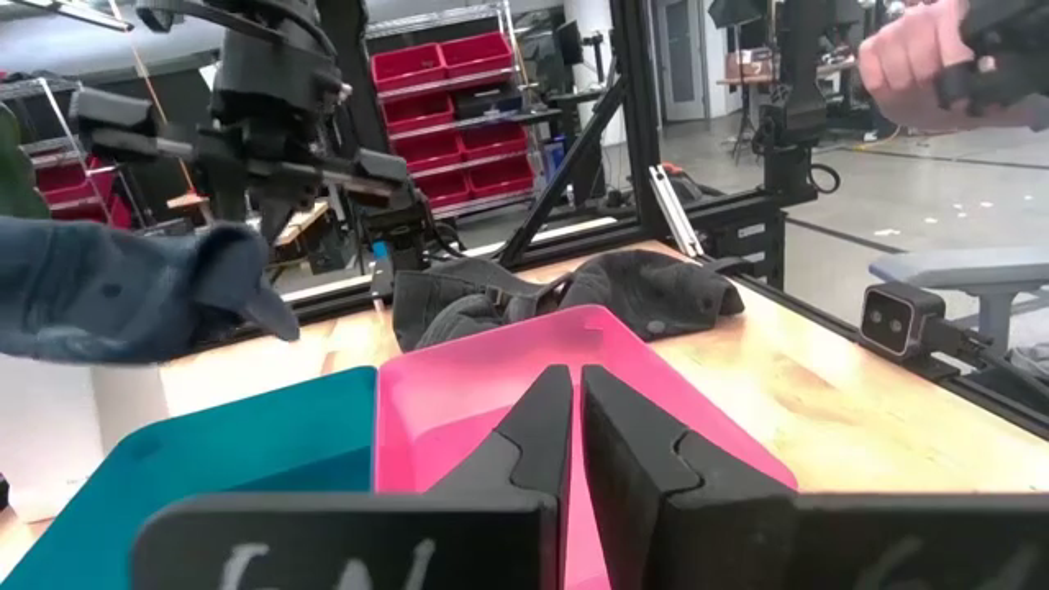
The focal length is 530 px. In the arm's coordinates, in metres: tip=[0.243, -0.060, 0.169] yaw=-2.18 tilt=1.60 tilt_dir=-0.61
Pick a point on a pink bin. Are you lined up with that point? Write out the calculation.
Pink bin: pixel (494, 385)
Going straight down, the gripper lands: below the image
Offset right in the image ≈ -0.067 m
Offset up in the image ≈ 0.313 m
Image right, in the arm's axes = (cos(yaw), sin(yaw)) = (cos(-2.18), sin(-2.18)) = (-0.572, -0.820)
Image up, in the arm's axes = (-sin(yaw), cos(yaw)) = (0.820, -0.572)
Move = offset right × image right + offset up × image up = -0.067 × (-0.572, -0.820) + 0.313 × (0.820, -0.572) = (0.295, -0.124) m
Target = tip + move = (0.243, -0.060) + (0.295, -0.124) = (0.538, -0.184) m
Length of the move = √(0.295² + (-0.124)²) = 0.320 m
Lined up (within 0.02 m)? 0.320 ≥ 0.02, so no
